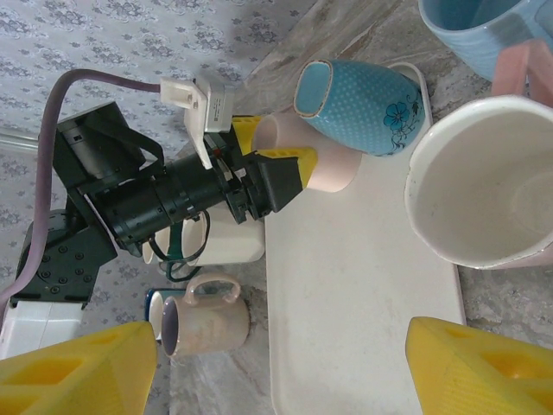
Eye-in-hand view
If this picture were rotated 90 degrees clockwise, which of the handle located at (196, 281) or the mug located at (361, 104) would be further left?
the handle
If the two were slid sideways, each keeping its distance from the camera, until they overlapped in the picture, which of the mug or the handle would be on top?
the mug
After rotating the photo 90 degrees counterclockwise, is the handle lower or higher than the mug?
lower
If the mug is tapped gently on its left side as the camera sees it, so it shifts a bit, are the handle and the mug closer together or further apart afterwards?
further apart
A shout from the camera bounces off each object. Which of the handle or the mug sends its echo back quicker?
the mug
